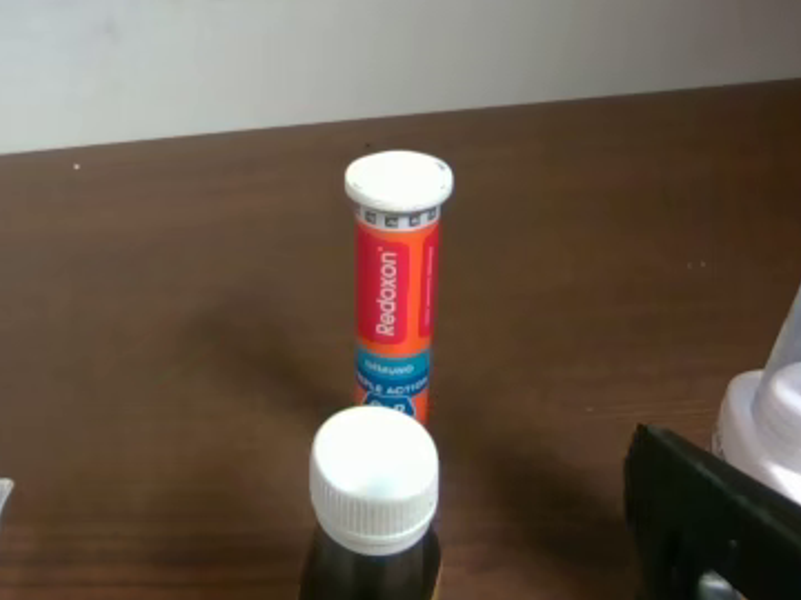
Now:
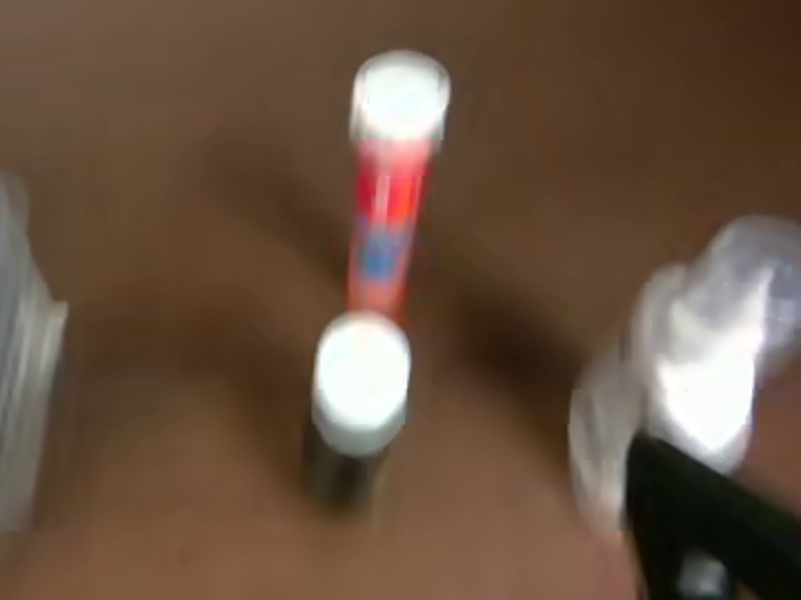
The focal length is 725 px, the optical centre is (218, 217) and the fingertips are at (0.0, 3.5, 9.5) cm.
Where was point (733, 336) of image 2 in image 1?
out of view
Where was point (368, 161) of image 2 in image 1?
[368, 238]
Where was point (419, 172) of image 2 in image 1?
[429, 247]
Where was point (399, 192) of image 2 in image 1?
[408, 270]
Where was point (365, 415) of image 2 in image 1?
[384, 493]
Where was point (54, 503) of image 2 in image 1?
out of view
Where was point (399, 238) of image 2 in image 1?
[414, 327]
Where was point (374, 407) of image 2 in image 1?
[397, 484]
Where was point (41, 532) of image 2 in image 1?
out of view
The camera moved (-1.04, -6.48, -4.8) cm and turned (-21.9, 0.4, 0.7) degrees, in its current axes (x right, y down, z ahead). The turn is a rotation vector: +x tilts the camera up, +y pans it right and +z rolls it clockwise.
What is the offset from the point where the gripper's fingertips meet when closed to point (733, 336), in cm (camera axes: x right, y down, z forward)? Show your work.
Same point in image 1: out of view, so can't triangulate
Depth by eye ≈ 21.6 cm
Right of the camera ≈ 15.6 cm
Down from the camera ≈ 3.6 cm
From the fingertips = (right, down, depth) - fingertips = (15.6, 3.6, 21.6) - (0.0, 3.5, 9.5) = (15.6, 0.1, 12.1) cm
Between the fingers? no
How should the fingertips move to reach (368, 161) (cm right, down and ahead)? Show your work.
Same point in image 1: (368, 238)
Lens distortion: small
Without the rotation = (368, 238) rotated by (21.9, -0.4, -0.7) degrees = (371, -52)
Disparity in y = -52 - 161 = -213 px
Pixels from centre = -52 - 217 = -269 px
Depth = (focal length · move down - pixels from centre · move ahead) / disparity = (725 · (-6.48) - (-269) · (-4.8)) / (-213) = (-4698 - 1291.2) / (-213) = -5989.2 / (-213) = 28.1 cm
Right of the camera = (x - centre x) · depth / focal length = (368 - 218) · 28.1 / 725 = 5.8 cm
Down from the camera = (y - centre y) · depth / focal length = (161 - 217) · 28.1 / 725 = -2.2 cm
From the fingertips = (right, down, depth) - fingertips = (5.8, -2.2, 28.1) - (0.0, 3.5, 9.5) = (5.8, -5.7, 18.6) cm
Between the fingers? no
